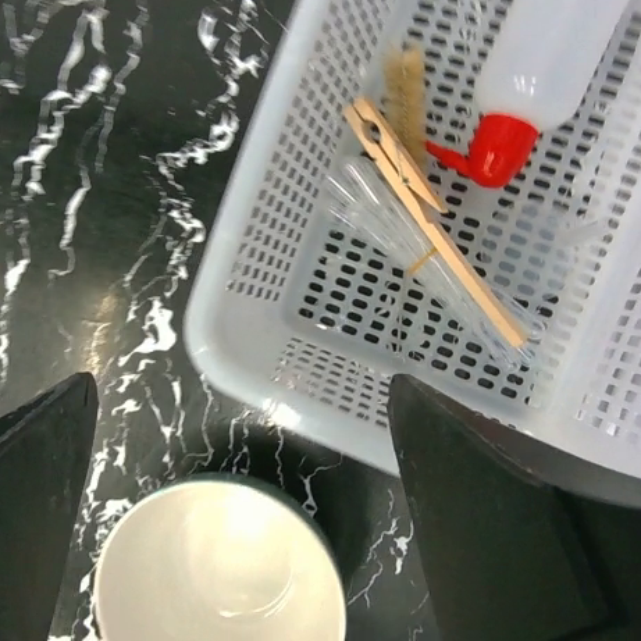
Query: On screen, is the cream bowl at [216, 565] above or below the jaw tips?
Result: Below
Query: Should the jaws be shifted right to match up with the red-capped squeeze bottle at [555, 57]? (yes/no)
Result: Yes
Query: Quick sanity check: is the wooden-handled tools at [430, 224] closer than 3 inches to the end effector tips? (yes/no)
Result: No
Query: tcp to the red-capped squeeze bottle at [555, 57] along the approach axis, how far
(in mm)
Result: 217 millimetres
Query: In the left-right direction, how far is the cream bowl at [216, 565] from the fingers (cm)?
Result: Left by 2.1 centimetres
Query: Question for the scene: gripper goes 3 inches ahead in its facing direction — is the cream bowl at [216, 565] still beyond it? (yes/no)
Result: No
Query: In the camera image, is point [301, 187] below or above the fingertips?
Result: Above
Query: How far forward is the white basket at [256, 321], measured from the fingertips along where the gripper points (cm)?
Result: 13.3 centimetres
